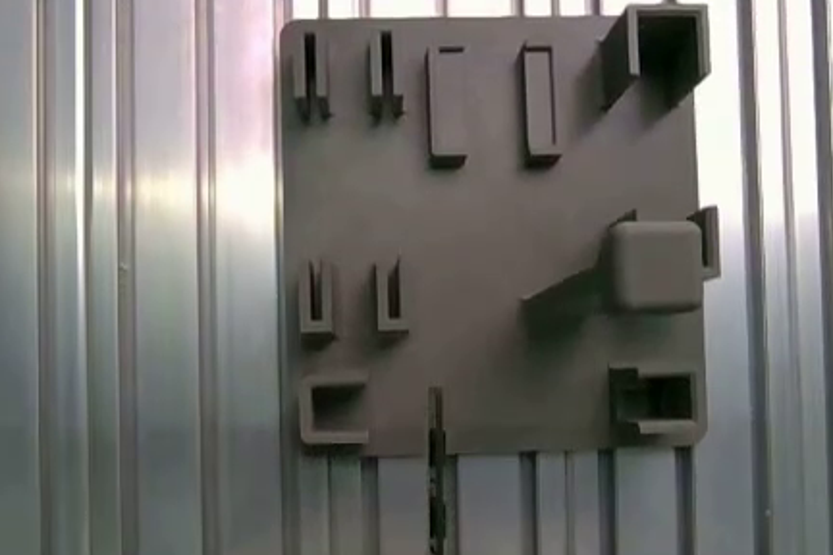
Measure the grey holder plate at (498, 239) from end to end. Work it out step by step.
Real size ~ 21.5 cm
Edge pixels: (488, 21), (508, 452)
Apparent size = sqrt((508 - 488)**2 + (452 - 21)**2) = 431 px
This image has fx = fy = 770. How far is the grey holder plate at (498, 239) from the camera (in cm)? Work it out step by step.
Distance from the camera = focal length * real size / apparent size = 770 * 21.5 / 431 = 38.4 cm
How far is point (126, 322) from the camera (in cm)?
37.7
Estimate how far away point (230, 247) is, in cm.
38.0
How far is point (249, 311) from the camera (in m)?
0.379
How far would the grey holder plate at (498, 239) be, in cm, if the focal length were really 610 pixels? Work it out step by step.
Distance from the camera = focal length * real size / apparent size = 610 * 21.5 / 431 = 30.4 cm
